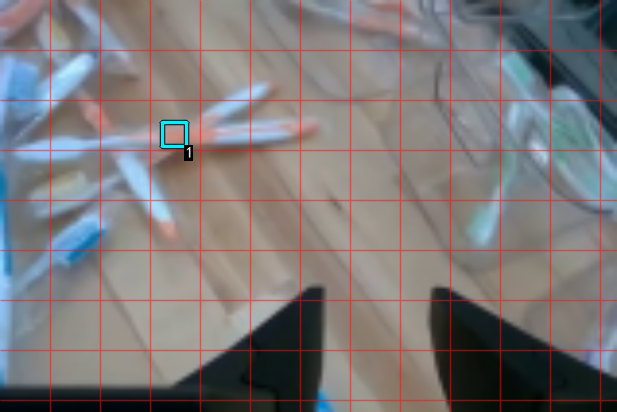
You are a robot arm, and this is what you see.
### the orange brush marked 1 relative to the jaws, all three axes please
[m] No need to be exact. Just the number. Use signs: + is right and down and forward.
(-0.11, -0.02, 0.17)

